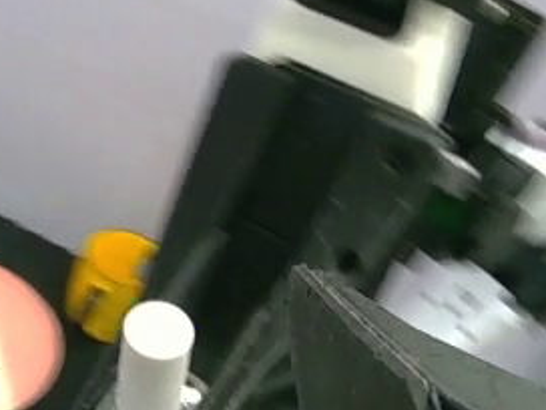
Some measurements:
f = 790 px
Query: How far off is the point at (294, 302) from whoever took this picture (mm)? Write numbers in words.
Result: one hundred forty-eight millimetres
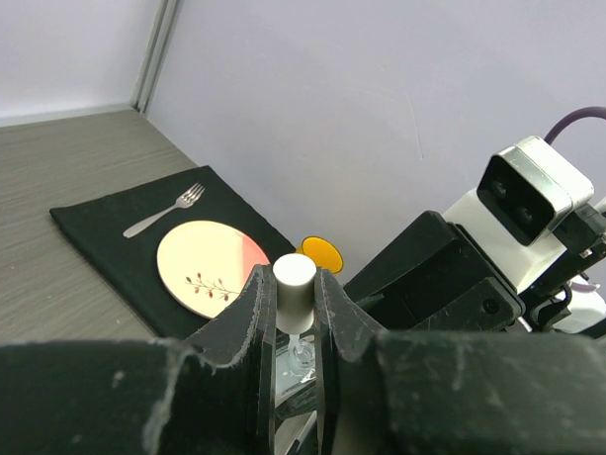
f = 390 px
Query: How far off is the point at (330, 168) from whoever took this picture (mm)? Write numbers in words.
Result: seven hundred sixty-nine millimetres
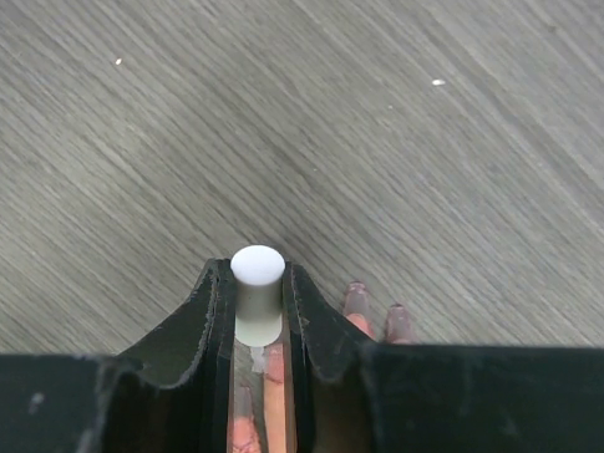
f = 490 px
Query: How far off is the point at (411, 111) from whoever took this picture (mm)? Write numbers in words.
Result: one hundred seventy-four millimetres
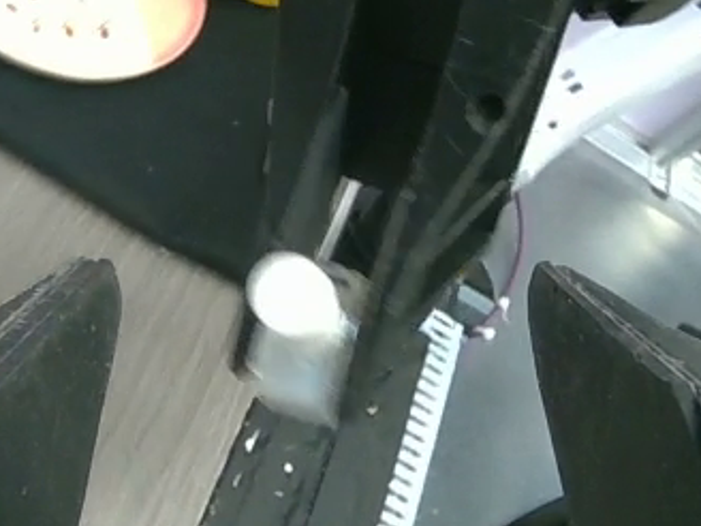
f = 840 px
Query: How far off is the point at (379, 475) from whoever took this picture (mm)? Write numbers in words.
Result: five hundred sixty-three millimetres
